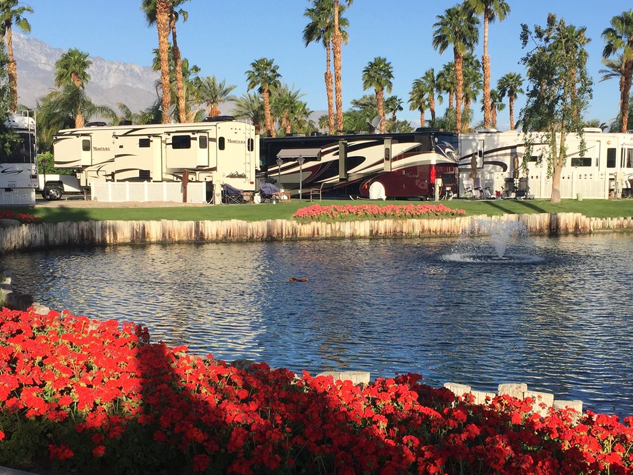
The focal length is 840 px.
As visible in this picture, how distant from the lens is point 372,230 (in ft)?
134

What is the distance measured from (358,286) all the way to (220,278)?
4410 mm

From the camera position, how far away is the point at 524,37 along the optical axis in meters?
49.9

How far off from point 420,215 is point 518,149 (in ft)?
61.5

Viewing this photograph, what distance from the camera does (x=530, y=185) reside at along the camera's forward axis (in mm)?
56417

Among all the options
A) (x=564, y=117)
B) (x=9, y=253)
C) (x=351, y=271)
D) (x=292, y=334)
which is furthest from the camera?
(x=564, y=117)

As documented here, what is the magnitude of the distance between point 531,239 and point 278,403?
33069 millimetres

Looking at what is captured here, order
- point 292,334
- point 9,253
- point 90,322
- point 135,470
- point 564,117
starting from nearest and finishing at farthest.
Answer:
point 135,470
point 90,322
point 292,334
point 9,253
point 564,117

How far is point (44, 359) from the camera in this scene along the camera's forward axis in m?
9.48

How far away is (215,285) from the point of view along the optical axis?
23693 millimetres

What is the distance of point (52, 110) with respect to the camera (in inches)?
3075

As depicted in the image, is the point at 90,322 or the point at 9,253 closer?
the point at 90,322

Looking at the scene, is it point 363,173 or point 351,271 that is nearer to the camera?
point 351,271

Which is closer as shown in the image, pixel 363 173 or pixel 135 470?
pixel 135 470

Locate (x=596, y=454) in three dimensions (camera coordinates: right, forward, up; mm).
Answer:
(2264, 6629, -1753)

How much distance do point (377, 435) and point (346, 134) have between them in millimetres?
49332

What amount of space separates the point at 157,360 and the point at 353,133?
46.3 m

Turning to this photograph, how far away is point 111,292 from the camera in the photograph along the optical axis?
22299 mm

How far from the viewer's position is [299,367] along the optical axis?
46.2 feet

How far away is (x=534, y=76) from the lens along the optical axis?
164 feet

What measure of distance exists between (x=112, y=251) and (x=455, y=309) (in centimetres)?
1785

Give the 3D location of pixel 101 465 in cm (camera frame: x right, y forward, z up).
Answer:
(-191, 746, -203)

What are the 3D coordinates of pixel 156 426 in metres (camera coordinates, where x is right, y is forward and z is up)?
(-1.47, 7.67, -1.73)
